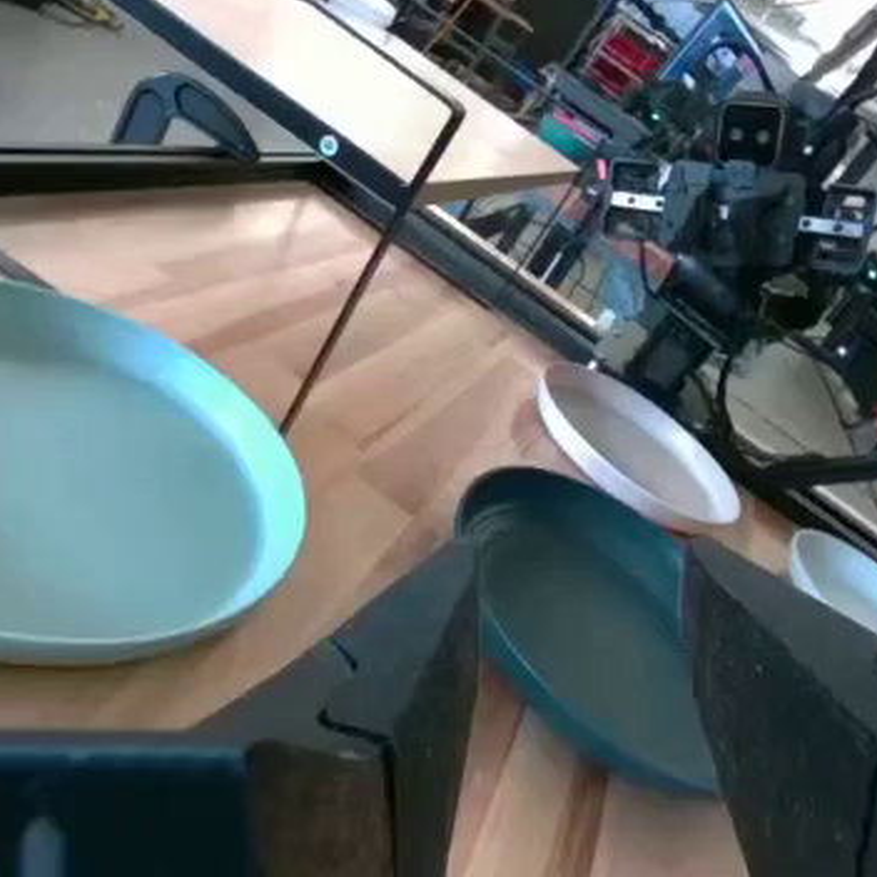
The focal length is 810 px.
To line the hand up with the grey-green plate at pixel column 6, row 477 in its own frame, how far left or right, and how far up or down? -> 19.2cm left; 5.5cm down
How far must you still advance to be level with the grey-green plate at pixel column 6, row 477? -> Approximately 16.4cm
